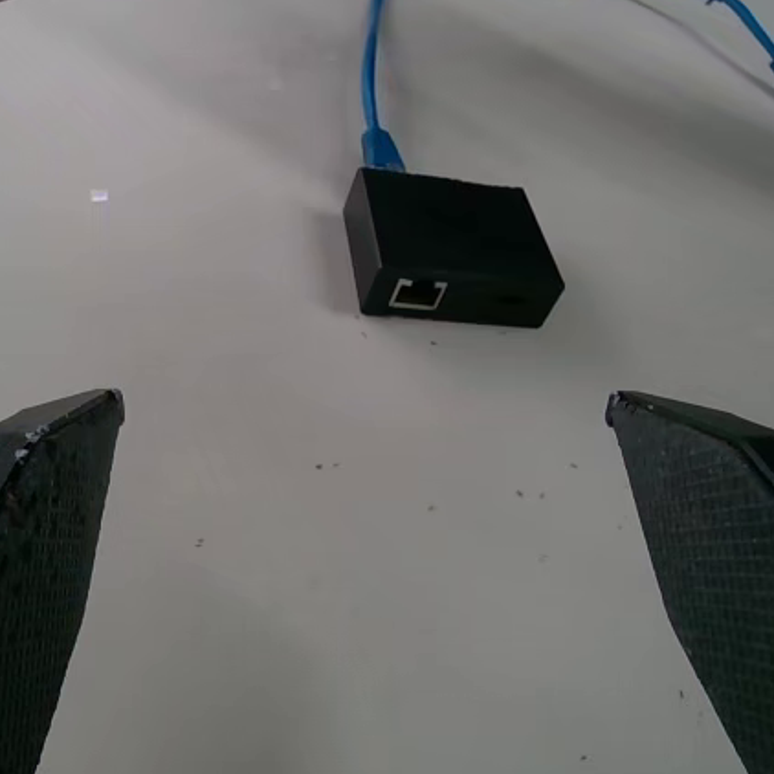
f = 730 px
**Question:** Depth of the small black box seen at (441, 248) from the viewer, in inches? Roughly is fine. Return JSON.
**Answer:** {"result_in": 7}

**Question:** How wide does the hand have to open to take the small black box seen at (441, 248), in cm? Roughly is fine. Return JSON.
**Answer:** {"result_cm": 5}

